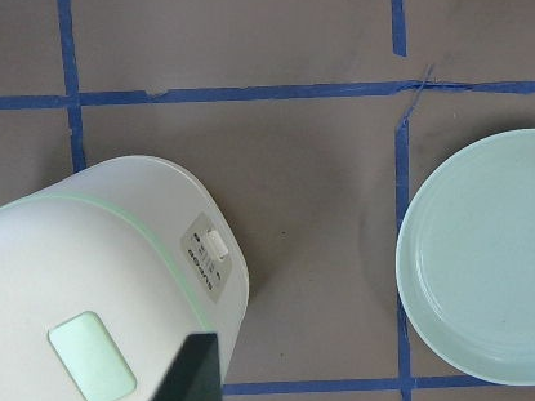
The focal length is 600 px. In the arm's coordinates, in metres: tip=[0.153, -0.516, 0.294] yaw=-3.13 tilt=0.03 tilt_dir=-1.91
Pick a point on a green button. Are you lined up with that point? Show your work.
Green button: at (90, 357)
Spot straight below the gripper: (366, 168)
Gap right in the image ≈ -0.137 m
Gap up in the image ≈ -0.059 m
Image right, in the arm's axes = (cos(yaw), sin(yaw)) = (cos(-3.13), sin(-3.13)) = (-1.000, -0.012)
Image up, in the arm's axes = (-sin(yaw), cos(yaw)) = (0.012, -1.000)
Move = gap right × image right + gap up × image up = -0.137 × (-1.000, -0.012) + (-0.059) × (0.012, -1.000) = (0.136, 0.061) m
New position = tip + move = (0.153, -0.516) + (0.136, 0.061) = (0.289, -0.455) m
Length of the move = √(0.136² + 0.061²) = 0.149 m
Lined up (within 0.02 m)? 0.149 ≥ 0.02, so no
